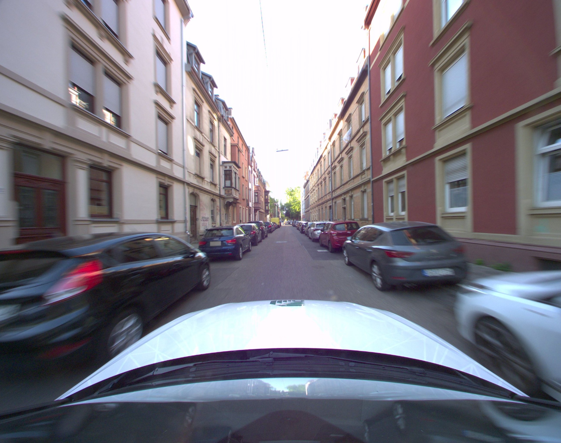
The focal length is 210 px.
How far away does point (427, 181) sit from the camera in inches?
339

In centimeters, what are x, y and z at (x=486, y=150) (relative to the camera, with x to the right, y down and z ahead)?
(584, -201, 608)

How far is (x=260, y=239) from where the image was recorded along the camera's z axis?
15372mm

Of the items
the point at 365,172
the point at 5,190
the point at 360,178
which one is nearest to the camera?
the point at 5,190

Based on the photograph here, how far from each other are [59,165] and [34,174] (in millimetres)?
769

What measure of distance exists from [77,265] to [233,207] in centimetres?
2291

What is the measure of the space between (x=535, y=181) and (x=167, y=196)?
1401 centimetres

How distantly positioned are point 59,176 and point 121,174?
1.82 meters

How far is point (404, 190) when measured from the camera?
33.8 feet

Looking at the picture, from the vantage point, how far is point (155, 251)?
328 centimetres

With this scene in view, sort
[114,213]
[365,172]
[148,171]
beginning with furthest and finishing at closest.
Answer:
1. [365,172]
2. [148,171]
3. [114,213]

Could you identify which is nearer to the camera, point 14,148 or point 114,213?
point 14,148

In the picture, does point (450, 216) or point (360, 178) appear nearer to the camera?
point (450, 216)

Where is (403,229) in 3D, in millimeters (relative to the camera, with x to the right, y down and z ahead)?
(2521, 197, 4453)

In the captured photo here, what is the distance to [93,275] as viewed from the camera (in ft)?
7.19

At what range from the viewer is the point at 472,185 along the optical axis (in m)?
6.53

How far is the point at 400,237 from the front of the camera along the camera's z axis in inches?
172

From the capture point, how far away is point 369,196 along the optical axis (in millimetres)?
14463

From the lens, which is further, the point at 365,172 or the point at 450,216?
the point at 365,172

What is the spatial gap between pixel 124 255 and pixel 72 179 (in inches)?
227

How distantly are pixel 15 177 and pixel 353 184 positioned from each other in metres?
17.9

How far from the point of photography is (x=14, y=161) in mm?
4833

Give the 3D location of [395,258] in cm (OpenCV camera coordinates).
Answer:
(220, 75, 417)
